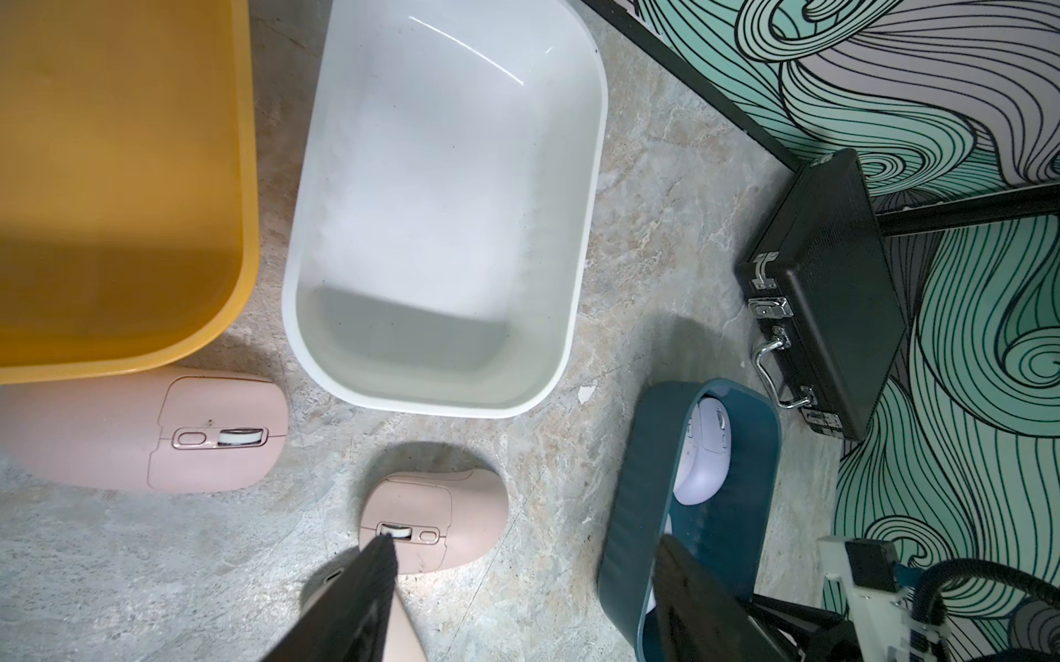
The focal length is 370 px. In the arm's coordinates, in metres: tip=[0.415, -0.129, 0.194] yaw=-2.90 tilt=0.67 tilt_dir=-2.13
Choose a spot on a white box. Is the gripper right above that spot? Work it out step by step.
White box: at (429, 404)
Where the gripper would land: (391, 410)
Error right in the image ≈ 0.009 m
Error up in the image ≈ 0.014 m
Image right, in the arm's axes = (cos(yaw), sin(yaw)) = (cos(-2.90), sin(-2.90)) = (-0.971, -0.239)
Image up, in the arm's axes = (-sin(yaw), cos(yaw)) = (0.239, -0.971)
Move = error right × image right + error up × image up = 0.009 × (-0.971, -0.239) + 0.014 × (0.239, -0.971) = (-0.005, -0.016) m
New position = tip + move = (0.415, -0.129) + (-0.005, -0.016) = (0.410, -0.145) m
Distance to move = √((-0.005)² + (-0.016)²) = 0.017 m
Lined up (within 0.02 m)? 0.017 < 0.02, so yes
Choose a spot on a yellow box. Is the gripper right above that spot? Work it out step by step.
Yellow box: at (114, 228)
Where the gripper would land: (391, 410)
Error right in the image ≈ -0.130 m
Error up in the image ≈ 0.099 m
Image right, in the arm's axes = (cos(yaw), sin(yaw)) = (cos(-2.90), sin(-2.90)) = (-0.971, -0.239)
Image up, in the arm's axes = (-sin(yaw), cos(yaw)) = (0.239, -0.971)
Move = error right × image right + error up × image up = -0.130 × (-0.971, -0.239) + 0.099 × (0.239, -0.971) = (0.150, -0.065) m
New position = tip + move = (0.415, -0.129) + (0.150, -0.065) = (0.565, -0.194) m
Distance to move = √(0.150² + (-0.065)²) = 0.163 m
Lined up (within 0.02 m)? 0.163 ≥ 0.02, so no
